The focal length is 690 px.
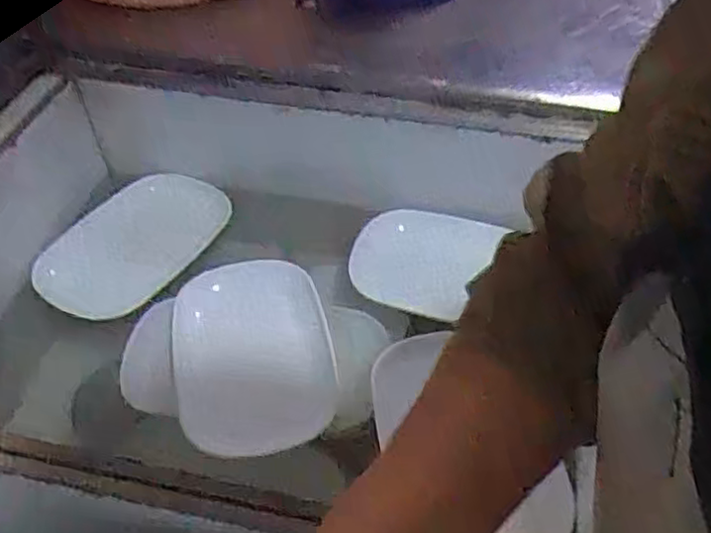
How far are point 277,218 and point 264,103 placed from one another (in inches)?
5.69

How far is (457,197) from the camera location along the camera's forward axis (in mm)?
692

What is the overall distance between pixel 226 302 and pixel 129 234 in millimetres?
153

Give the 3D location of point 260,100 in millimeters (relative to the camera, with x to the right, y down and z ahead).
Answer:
(-89, -156, 647)

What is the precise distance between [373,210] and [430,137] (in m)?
0.113

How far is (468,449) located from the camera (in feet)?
0.938

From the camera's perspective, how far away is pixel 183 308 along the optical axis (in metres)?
0.599

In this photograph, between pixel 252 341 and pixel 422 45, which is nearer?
pixel 252 341

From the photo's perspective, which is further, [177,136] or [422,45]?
[422,45]

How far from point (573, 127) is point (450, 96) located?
118mm

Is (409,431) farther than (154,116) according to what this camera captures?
No

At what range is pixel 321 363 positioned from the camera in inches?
23.84

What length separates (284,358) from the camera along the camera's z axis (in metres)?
0.604

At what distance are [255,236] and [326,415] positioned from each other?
256mm

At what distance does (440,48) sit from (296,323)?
461 millimetres

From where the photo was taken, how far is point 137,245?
0.695 meters

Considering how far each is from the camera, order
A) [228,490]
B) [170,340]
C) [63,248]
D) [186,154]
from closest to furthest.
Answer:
[228,490], [170,340], [63,248], [186,154]

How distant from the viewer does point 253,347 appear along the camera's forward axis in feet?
1.976

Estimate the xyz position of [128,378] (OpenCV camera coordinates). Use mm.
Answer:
(-186, 92, 566)

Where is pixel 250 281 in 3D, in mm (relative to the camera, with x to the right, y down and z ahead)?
(-95, 14, 624)

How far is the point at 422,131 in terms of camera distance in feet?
2.122

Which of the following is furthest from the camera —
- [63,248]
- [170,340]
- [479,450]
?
[63,248]

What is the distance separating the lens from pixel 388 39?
0.837 m
